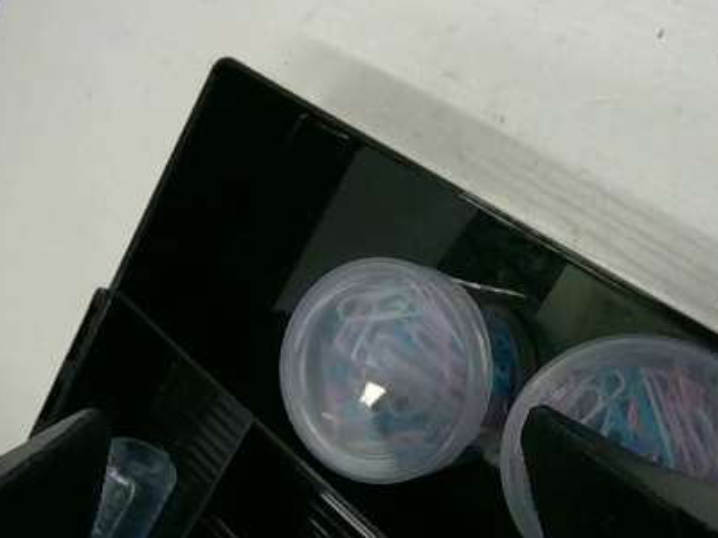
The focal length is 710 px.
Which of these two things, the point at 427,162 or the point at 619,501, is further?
the point at 427,162

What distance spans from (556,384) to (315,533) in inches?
4.35

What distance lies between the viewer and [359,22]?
0.266 metres

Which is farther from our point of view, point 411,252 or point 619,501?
point 411,252

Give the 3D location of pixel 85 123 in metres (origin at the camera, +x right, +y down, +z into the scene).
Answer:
(-0.131, -0.070, 0.338)

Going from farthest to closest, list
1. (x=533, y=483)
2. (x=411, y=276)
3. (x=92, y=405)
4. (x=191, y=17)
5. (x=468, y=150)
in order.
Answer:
(x=191, y=17)
(x=92, y=405)
(x=468, y=150)
(x=411, y=276)
(x=533, y=483)

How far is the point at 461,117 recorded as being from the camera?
24.1 cm

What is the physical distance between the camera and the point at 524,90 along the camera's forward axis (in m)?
0.232

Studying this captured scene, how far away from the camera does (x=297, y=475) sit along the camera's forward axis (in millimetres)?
239

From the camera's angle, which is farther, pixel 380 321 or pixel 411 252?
pixel 411 252

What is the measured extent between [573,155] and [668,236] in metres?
0.037

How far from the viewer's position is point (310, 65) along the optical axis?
0.903ft

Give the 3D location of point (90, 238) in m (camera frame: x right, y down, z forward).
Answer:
(-0.126, -0.014, 0.327)

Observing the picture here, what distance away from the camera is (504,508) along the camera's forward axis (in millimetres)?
210

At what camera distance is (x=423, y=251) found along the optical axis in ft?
0.784

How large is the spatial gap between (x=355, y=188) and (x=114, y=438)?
0.134 metres

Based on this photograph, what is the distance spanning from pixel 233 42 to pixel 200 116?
0.077 metres

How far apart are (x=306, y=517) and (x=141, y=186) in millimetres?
165

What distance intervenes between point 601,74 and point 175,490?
8.24 inches

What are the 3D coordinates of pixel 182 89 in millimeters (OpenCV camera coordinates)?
(-76, -77, 308)

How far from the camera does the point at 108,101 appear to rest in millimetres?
331

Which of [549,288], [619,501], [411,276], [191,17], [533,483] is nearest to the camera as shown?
[619,501]

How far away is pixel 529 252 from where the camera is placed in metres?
0.220
